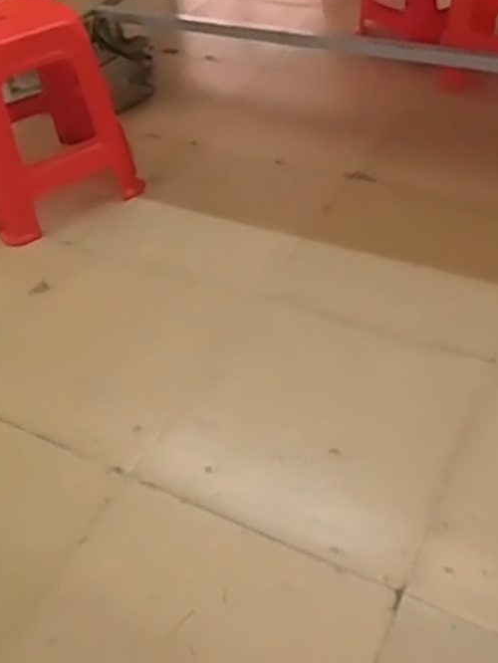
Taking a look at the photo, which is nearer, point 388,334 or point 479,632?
point 479,632

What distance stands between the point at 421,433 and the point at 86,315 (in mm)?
769

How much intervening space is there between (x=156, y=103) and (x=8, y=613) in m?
1.69

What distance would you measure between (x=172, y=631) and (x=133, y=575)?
108mm

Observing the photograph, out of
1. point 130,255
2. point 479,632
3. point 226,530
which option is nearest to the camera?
point 479,632

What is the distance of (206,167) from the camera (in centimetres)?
213.4

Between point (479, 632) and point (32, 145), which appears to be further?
point (32, 145)

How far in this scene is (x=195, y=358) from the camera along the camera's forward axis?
1566mm

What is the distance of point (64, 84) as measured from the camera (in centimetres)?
209.3

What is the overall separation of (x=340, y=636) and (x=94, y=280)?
0.98 m

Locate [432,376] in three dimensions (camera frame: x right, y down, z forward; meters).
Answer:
(0.336, 0.078, 1.468)

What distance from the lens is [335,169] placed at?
205.7cm

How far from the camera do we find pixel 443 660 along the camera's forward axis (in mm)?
1135

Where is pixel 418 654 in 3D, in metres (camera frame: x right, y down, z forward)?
(0.234, 0.437, 1.144)

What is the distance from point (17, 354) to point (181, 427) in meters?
0.45

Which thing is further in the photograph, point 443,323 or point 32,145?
point 32,145

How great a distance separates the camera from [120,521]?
1.34 m

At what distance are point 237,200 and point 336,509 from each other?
3.366 feet

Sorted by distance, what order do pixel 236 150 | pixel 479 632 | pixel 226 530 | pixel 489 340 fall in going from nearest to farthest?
1. pixel 479 632
2. pixel 226 530
3. pixel 489 340
4. pixel 236 150

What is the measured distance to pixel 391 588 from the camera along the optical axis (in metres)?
1.21

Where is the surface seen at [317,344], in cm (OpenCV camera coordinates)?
(13.0, 2.0, 151.6)

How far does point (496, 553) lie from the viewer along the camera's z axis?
123.1 cm

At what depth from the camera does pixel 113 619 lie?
4.019 feet
